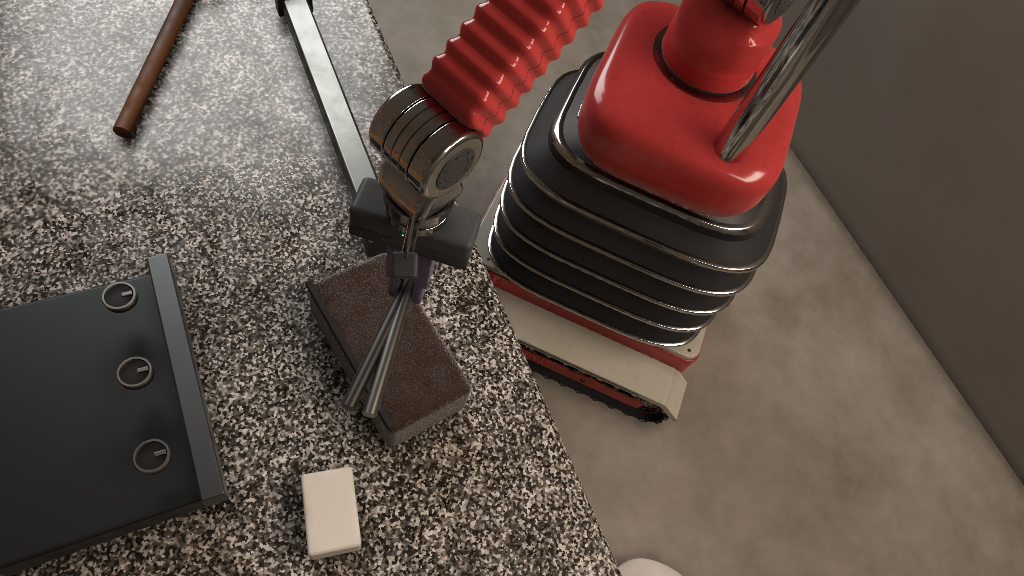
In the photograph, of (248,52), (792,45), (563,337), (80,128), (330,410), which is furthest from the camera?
(563,337)

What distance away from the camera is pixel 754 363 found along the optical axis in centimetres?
186.8

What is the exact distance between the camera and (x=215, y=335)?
3.588 feet

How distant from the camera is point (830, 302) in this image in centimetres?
201.3

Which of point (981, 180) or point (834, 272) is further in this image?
point (834, 272)

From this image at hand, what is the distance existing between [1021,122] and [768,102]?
1.08 m

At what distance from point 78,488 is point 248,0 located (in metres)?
1.00

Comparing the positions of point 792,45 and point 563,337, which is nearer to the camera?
point 792,45

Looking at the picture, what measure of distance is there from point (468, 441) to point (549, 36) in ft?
2.25

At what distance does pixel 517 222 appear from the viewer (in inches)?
55.57

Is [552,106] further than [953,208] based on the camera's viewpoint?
No

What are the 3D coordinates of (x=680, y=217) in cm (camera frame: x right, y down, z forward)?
(28.8, -12.0, 120.3)

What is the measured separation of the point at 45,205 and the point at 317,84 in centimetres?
49.6

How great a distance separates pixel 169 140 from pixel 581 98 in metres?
0.74

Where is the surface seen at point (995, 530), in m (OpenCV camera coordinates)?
(1.216, 0.610, 1.771)

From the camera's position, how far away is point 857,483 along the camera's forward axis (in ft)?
5.77

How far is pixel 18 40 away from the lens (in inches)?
50.53

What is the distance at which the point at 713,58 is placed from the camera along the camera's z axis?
1039 millimetres

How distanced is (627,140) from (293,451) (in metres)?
0.68

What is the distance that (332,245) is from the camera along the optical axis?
1.21m

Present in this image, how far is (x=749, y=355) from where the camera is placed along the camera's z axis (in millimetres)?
1877

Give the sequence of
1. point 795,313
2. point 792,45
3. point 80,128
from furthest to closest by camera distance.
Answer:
point 795,313, point 80,128, point 792,45

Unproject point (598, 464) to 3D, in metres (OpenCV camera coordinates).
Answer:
(0.203, 0.415, 1.656)
